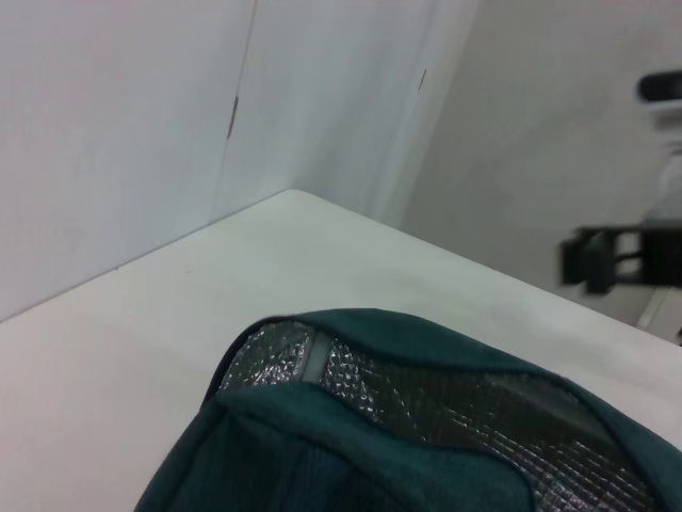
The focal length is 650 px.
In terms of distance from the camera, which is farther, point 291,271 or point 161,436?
point 291,271

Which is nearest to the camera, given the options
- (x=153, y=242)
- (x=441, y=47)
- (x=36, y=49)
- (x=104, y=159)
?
(x=36, y=49)

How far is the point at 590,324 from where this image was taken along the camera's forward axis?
79.8cm

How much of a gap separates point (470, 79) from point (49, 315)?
3.916 ft

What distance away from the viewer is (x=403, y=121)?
1241mm

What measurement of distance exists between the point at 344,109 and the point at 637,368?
1.639ft

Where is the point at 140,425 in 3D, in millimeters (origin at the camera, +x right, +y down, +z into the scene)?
(-128, 109, 430)

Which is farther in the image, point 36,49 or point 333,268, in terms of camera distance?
point 333,268

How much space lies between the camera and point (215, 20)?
20.76 inches

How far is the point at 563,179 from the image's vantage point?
1481 mm

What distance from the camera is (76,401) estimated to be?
0.432 metres

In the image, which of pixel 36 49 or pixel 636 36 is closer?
pixel 36 49

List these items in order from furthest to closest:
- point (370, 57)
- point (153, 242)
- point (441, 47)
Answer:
point (441, 47) → point (370, 57) → point (153, 242)

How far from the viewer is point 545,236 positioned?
5.075ft

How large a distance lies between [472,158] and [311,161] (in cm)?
74.2

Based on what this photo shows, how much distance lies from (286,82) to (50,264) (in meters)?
0.332

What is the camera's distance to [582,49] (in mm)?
1376

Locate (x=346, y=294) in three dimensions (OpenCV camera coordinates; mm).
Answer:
(14, 38, 680)

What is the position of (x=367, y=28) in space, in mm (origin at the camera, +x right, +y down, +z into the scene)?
(43, -300, 849)

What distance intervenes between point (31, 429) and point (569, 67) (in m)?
1.313

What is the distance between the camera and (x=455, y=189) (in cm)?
157.9

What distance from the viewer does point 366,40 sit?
2.835ft

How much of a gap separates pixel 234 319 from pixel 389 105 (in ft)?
2.125
